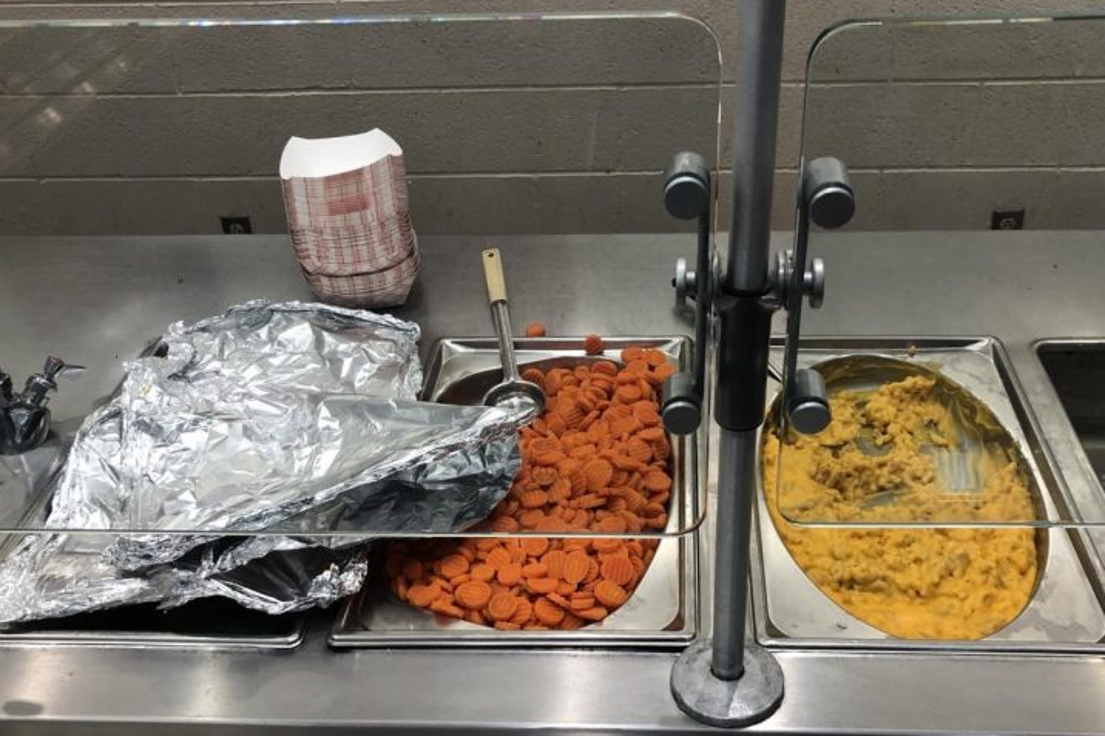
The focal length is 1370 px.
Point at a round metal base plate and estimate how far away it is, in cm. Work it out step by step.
Position in the image: (727, 693)
Edge pixels: (670, 681), (784, 692)
Apparent span = sqrt((784 - 670)^2 + (692 - 681)^2) = 115 px
Real span ≈ 11.1 cm
Distance = focal length * real span / apparent span = 1370 * 11.1 / 115 = 132.2 cm
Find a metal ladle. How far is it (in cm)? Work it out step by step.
Position in the image: (508, 366)
Edge pixels: (488, 250), (522, 423)
Apparent span = sqrt((522 - 488)^2 + (423 - 250)^2) = 176 px
Real span ≈ 18.5 cm
Distance = focal length * real span / apparent span = 1370 * 18.5 / 176 = 144.0 cm
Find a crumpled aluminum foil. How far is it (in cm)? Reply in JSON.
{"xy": [255, 468], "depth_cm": 138.6}
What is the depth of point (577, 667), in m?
1.36
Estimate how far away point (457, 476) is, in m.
1.37
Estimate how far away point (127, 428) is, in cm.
143.7
